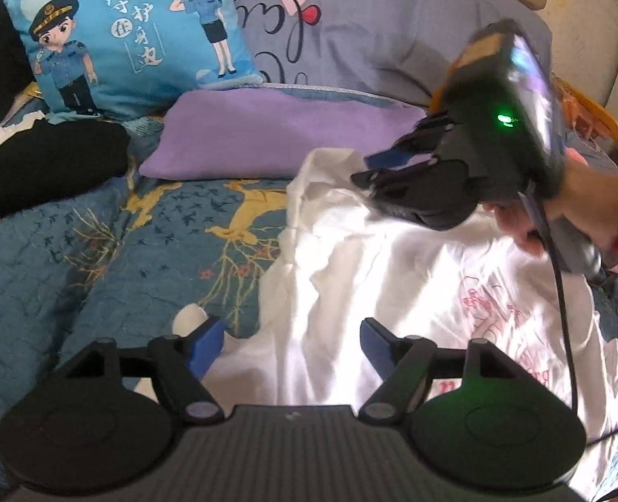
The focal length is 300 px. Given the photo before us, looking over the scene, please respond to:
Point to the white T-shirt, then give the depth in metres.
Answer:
[385, 291], 0.229 metres

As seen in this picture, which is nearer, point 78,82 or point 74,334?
point 74,334

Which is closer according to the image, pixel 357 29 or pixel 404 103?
pixel 357 29

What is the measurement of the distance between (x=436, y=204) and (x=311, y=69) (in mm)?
510

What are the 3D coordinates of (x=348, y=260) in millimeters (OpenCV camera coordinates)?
(30, 7, 228)

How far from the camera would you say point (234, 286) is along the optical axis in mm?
222

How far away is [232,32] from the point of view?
42.1cm

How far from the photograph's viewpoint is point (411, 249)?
10.11 inches

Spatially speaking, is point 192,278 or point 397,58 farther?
point 397,58

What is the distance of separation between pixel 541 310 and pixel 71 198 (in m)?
0.529

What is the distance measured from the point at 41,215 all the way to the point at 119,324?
177 mm

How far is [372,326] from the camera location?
12.9cm

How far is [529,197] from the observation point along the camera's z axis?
0.114 m

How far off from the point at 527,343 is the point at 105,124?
0.574m

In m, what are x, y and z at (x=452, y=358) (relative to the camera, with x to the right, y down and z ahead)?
(0.048, 0.035, 0.087)

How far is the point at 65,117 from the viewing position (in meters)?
0.322

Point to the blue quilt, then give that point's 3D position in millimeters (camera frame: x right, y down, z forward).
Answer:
(80,246), at (-239, -4, 251)

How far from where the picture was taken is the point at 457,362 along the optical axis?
0.284ft

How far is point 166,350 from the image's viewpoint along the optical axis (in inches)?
3.34
